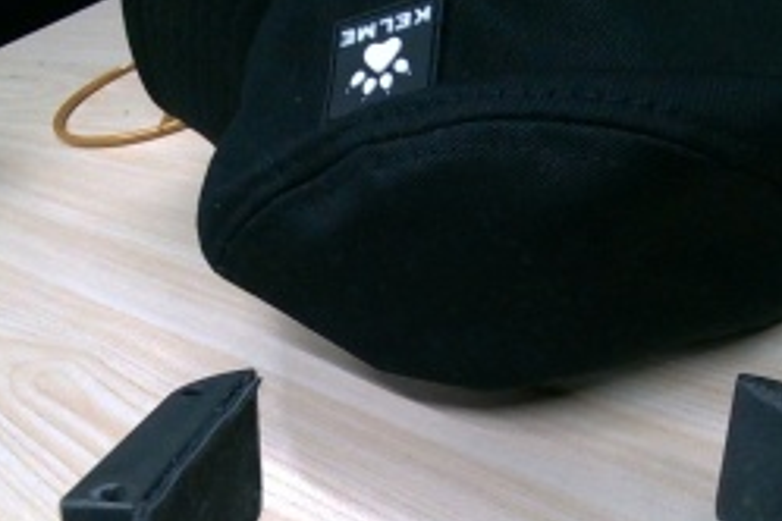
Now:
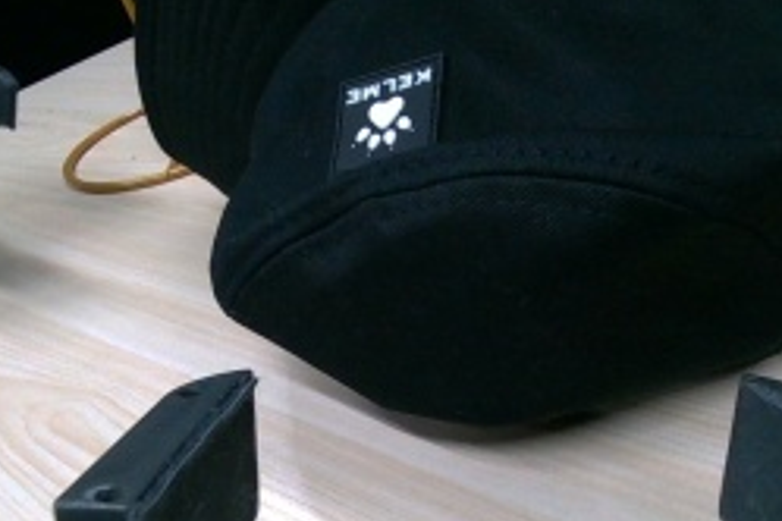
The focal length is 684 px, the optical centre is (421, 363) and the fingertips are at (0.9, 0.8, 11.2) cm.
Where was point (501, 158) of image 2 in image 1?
[504, 102]
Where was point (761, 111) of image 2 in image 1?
out of view
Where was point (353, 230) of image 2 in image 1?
[345, 180]
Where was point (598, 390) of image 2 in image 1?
[603, 354]
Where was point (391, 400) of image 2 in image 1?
[385, 362]
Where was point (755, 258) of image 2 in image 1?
[776, 214]
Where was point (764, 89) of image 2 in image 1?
out of view
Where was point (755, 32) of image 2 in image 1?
out of view
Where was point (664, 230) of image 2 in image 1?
[678, 181]
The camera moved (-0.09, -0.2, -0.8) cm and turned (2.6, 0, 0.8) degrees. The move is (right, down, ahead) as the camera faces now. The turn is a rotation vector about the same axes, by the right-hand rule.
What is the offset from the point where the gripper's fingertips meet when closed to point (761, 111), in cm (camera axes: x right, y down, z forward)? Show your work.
Same point in image 1: out of view, so can't triangulate
Depth by eye: about 13.2 cm
Right of the camera = (x - centre x) * depth / focal length = (761 - 421) * 13.2 / 684 = 6.6 cm
Down from the camera = (y - centre y) * depth / focal length = (111 - 363) * 13.2 / 684 = -4.9 cm
From the fingertips = (right, down, depth) - fingertips = (6.6, -4.9, 13.2) - (0.9, 0.8, 11.2) = (5.7, -5.7, 2.0) cm
Would the fingertips close on that exact spot? no
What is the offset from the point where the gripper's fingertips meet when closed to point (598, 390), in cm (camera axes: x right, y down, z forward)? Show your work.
Same point in image 1: (603, 354)
Lens distortion: small
Corrected for the turn = (603, 354) rotated by (-2.6, 0, -0.8) degrees = (603, 383)
Parallax in y = 383 - 390 = -7 px, too small to triangulate
Depth by eye: about 16.1 cm
Right of the camera = (x - centre x) * depth / focal length = (598 - 421) * 16.1 / 684 = 4.2 cm
Down from the camera = (y - centre y) * depth / focal length = (390 - 363) * 16.1 / 684 = 0.6 cm
From the fingertips = (right, down, depth) - fingertips = (4.2, 0.6, 16.1) - (0.9, 0.8, 11.2) = (3.3, -0.2, 4.9) cm
Would the fingertips close on that exact spot? no
